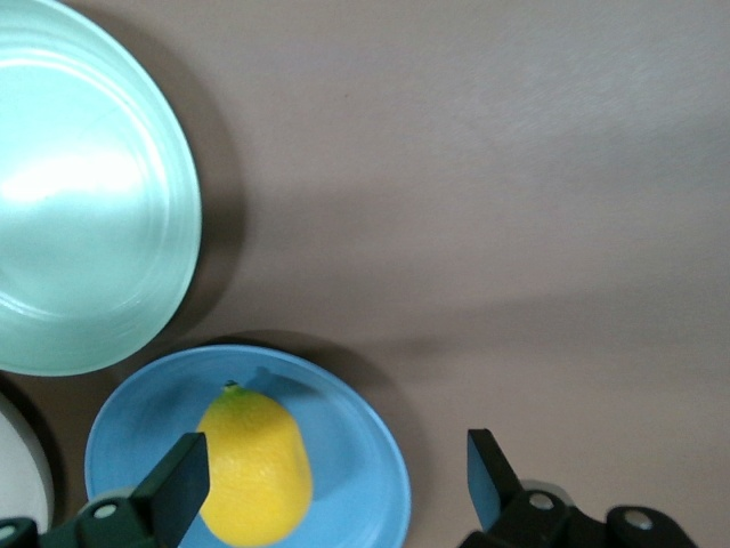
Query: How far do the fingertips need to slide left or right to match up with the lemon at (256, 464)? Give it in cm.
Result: Left by 4.6 cm
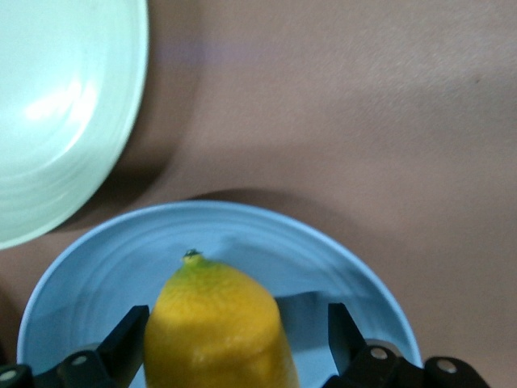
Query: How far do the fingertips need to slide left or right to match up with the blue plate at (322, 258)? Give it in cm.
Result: Right by 3.9 cm
